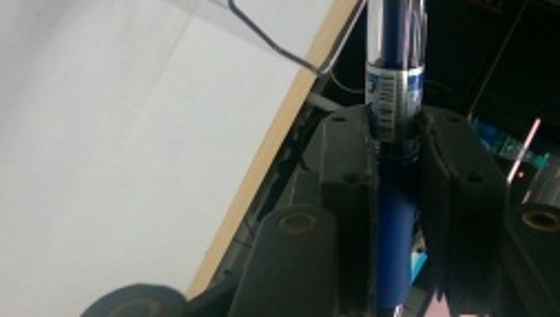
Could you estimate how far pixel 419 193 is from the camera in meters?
0.102

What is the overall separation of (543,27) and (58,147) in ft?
8.204

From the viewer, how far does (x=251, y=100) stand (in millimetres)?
356

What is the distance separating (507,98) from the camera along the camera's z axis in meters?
2.113

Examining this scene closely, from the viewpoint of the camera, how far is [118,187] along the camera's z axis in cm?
27.6

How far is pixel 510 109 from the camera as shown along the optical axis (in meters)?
2.101

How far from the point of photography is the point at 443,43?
1.847 meters

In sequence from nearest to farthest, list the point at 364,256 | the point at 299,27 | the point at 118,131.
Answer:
1. the point at 364,256
2. the point at 299,27
3. the point at 118,131

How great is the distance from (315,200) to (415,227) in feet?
0.117

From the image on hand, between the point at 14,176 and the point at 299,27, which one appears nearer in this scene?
the point at 299,27

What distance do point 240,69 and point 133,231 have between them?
0.394ft

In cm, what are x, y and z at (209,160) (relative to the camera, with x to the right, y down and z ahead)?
(-4.8, 0.1, 34.5)

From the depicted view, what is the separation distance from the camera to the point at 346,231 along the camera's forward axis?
3.13 inches

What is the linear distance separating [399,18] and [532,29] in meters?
2.541

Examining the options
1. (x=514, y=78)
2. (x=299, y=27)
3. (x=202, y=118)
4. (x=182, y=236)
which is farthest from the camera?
(x=514, y=78)

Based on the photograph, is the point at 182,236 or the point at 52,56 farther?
the point at 182,236

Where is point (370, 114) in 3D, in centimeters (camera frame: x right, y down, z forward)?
(2.0, -1.0, 10.3)

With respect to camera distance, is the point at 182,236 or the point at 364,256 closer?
the point at 364,256

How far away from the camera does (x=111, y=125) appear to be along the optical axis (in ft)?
0.813

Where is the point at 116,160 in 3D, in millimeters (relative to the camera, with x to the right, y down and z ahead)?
(-84, 0, 264)

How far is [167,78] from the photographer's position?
0.873ft

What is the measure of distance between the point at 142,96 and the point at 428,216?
0.197m

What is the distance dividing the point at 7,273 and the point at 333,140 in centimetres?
20.7
